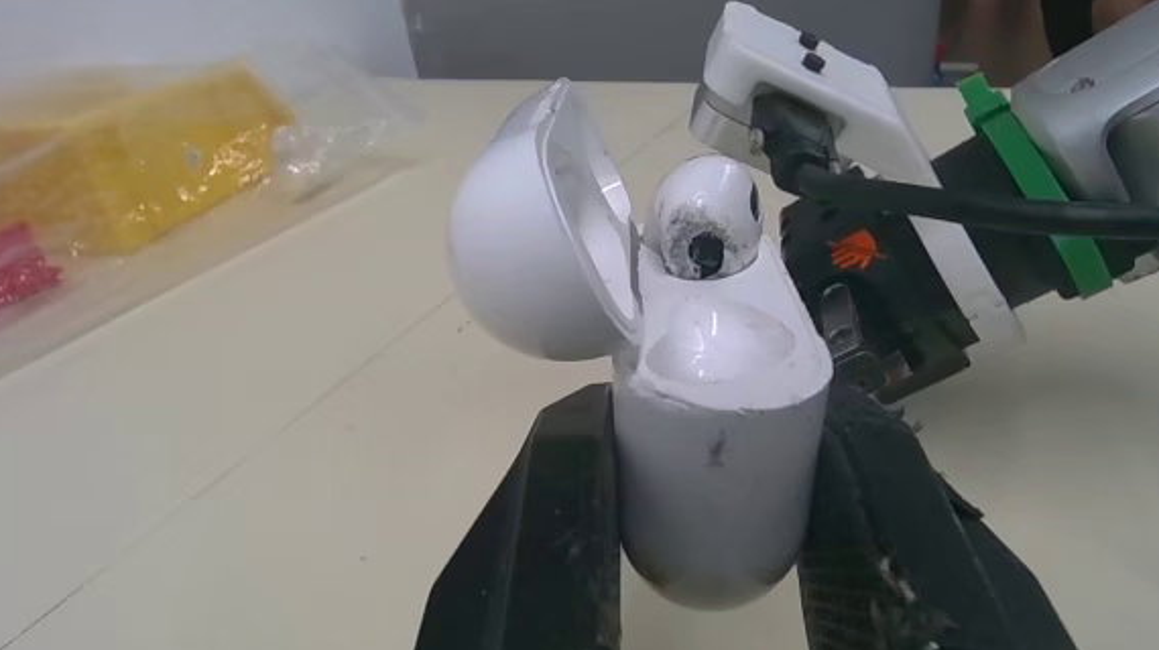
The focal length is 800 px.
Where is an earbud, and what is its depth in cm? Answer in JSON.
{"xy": [706, 216], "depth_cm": 7.9}
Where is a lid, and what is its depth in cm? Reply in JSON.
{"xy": [543, 246], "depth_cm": 7.1}
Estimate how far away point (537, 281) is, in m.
0.072
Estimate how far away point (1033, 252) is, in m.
0.194
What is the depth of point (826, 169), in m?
0.173
